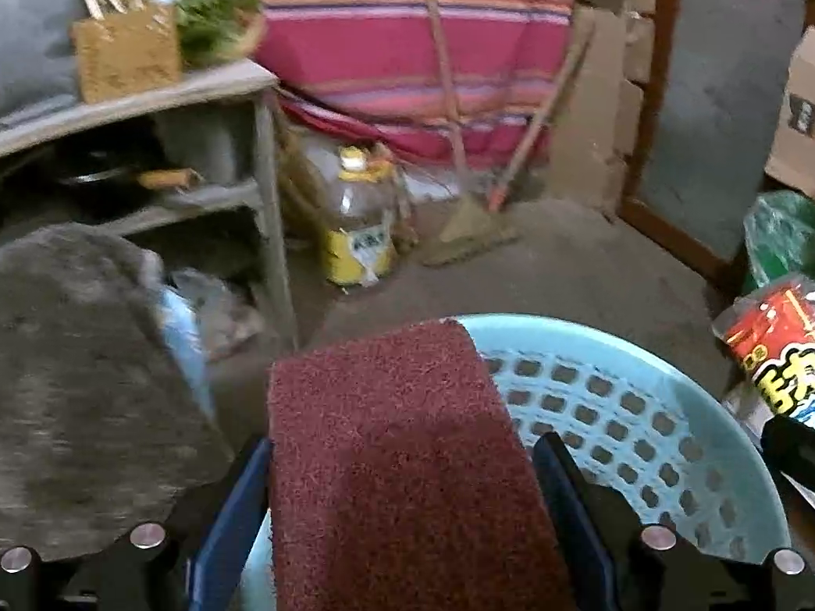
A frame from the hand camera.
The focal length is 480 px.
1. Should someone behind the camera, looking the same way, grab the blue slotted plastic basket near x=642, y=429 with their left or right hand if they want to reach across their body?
left
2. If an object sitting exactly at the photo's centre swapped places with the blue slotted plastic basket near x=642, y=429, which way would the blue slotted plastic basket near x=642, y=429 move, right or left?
left
